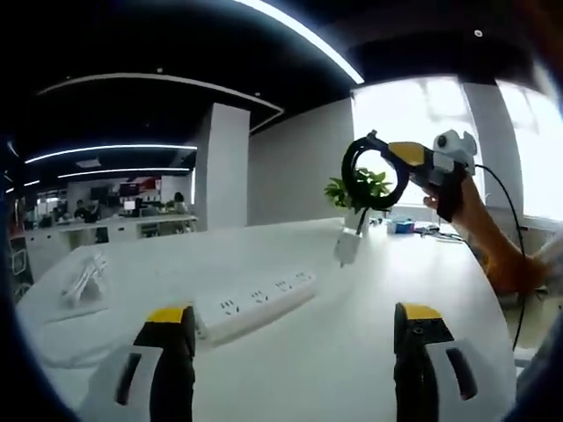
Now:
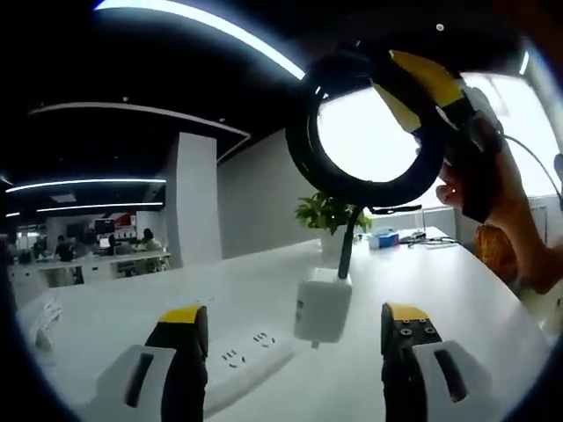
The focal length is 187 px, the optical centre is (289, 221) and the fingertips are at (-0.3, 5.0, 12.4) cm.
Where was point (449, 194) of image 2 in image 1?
[430, 202]
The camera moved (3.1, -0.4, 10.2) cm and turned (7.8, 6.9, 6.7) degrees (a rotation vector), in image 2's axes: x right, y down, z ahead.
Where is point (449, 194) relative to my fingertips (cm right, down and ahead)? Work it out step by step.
In image 1: (430, 202)
Lens distortion: too large to triangulate
Depth ~ 14.1 cm
Right of the camera ~ 16.7 cm
Down from the camera ~ -2.8 cm
Offset = (right, down, depth) - fingertips = (16.7, -2.8, 14.1) - (-0.3, 5.0, 12.4) = (17.0, -7.8, 1.7) cm
Between the fingers? no
